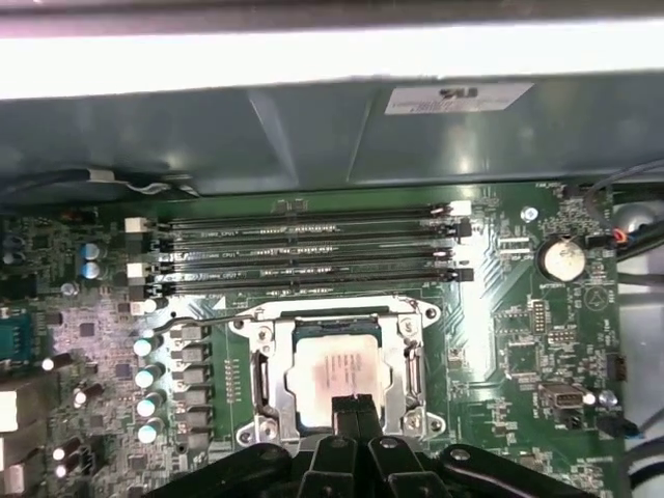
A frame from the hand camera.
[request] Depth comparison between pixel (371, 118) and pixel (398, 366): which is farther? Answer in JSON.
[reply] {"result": "pixel (398, 366)"}
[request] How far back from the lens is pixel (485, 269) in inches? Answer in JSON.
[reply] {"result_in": 8.0}
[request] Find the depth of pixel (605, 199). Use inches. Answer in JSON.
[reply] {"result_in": 8.1}
